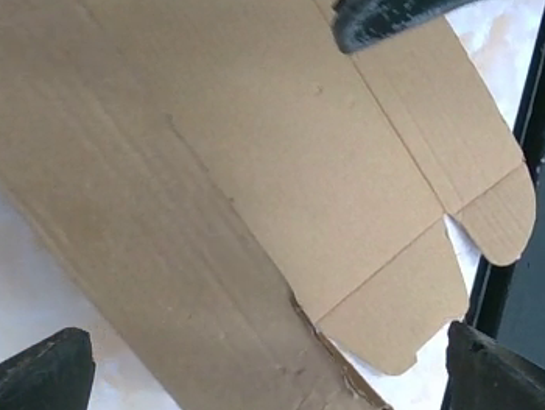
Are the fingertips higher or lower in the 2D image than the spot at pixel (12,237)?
Lower.

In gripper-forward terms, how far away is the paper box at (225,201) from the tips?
Approximately 0.044 m.

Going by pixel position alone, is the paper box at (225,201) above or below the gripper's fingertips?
Above.

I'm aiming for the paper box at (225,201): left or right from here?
Left.

